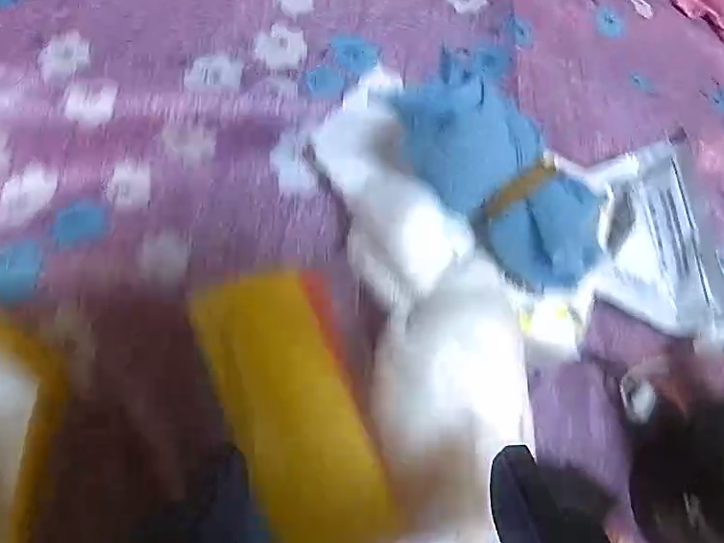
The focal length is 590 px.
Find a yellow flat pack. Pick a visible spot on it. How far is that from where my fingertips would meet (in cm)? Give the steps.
Where the fingertips would meet: pixel (366, 454), depth: about 13.1 cm
Yellow flat pack: pixel (301, 407), depth: about 14.8 cm
Ahead = object depth - fingertip depth = 14.8 - 13.1 = 1.7 cm
Right of the fingertips: about -1.7 cm
Down from the fingertips: about -0.8 cm
Straight-line distance = sqrt(ahead^2 + right^2 + down^2) = sqrt(1.7^2 + (-1.7)^2 + (-0.8)^2) = 2.5 cm
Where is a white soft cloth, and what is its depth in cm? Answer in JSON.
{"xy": [455, 368], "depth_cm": 14.3}
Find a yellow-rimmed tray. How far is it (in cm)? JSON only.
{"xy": [31, 368], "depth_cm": 11.9}
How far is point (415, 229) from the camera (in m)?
0.165
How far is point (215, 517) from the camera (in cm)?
9.4
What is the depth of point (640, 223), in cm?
21.0
